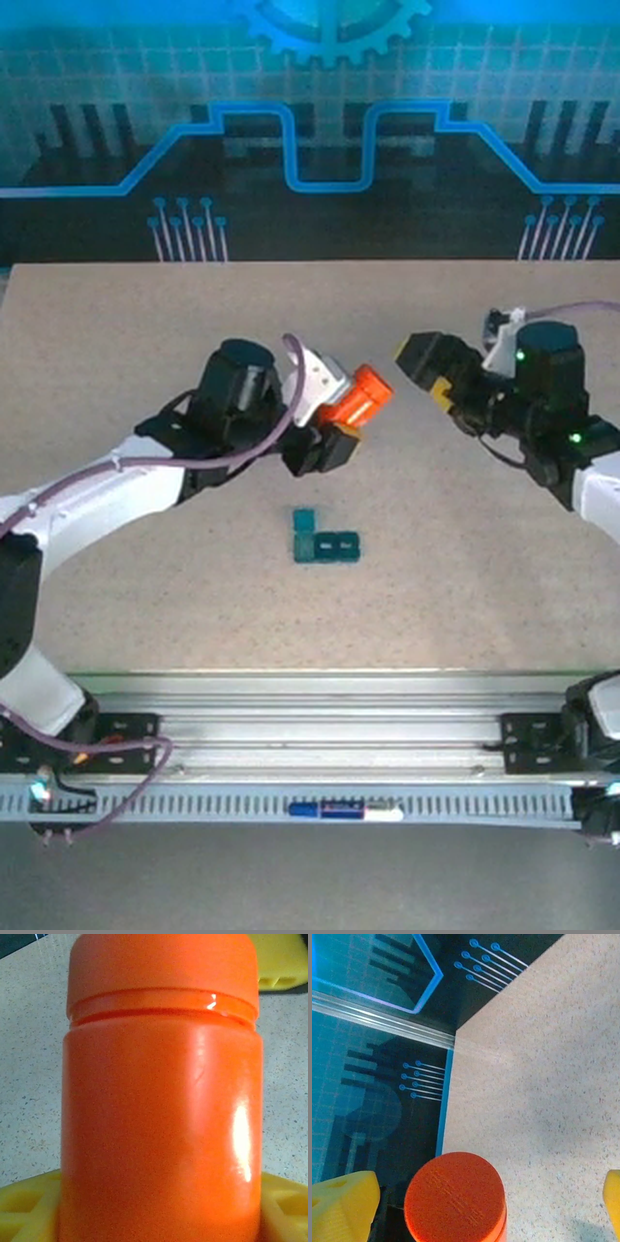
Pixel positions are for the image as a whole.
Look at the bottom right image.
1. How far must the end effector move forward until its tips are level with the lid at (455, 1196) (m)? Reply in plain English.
The approach depth from the fingertips to the lid at (455, 1196) is about 0.019 meters.
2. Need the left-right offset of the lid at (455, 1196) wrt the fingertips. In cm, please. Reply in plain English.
The lateral shift required before the jaws line up with the lid at (455, 1196) is 1.7 centimeters to the left.
